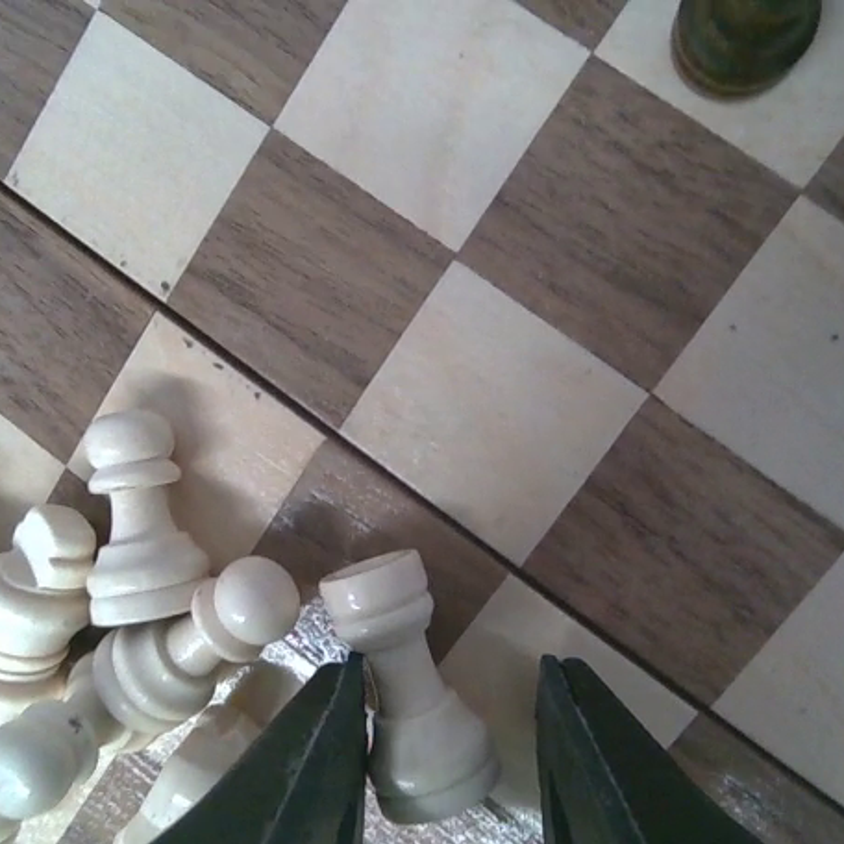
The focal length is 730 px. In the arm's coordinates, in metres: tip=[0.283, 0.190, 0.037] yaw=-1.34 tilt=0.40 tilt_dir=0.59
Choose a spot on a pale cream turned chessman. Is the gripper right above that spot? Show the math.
Pale cream turned chessman: at (432, 759)
Going straight down, the gripper lands at: (452, 698)
Offset right in the picture: about -0.001 m
Offset up in the picture: about -0.005 m
Picture right, in the arm's axes = (cos(yaw), sin(yaw)) = (cos(-1.34), sin(-1.34)) = (0.229, -0.973)
Picture up, in the arm's axes = (-sin(yaw), cos(yaw)) = (0.973, 0.229)
Move = offset right * picture right + offset up * picture up = -0.001 * (0.229, -0.973) + (-0.005) * (0.973, 0.229) = (-0.005, 0.000) m
Goal = tip + move = (0.283, 0.190) + (-0.005, 0.000) = (0.278, 0.190) m
Distance to move = sqrt((-0.005)^2 + 0.000^2) = 0.005 m
Lined up (within 0.02 m)? 0.005 < 0.02, so yes
